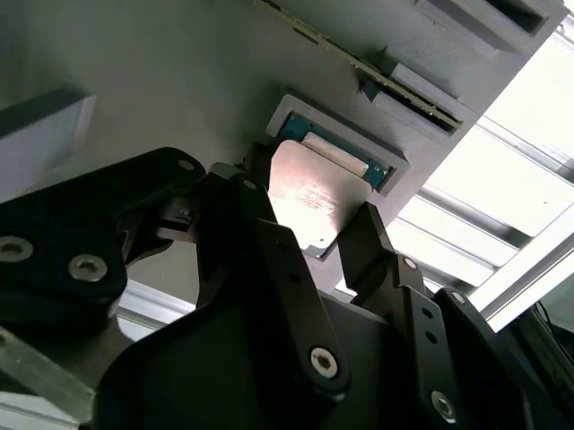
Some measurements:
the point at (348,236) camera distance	15.0 cm
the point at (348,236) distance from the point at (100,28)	12.5 cm
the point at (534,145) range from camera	15.5 cm
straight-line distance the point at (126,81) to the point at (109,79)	0.7 cm
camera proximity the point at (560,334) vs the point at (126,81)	The point at (126,81)
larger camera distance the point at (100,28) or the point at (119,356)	The point at (100,28)
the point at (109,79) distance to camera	14.1 cm
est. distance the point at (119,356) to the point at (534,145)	17.6 cm
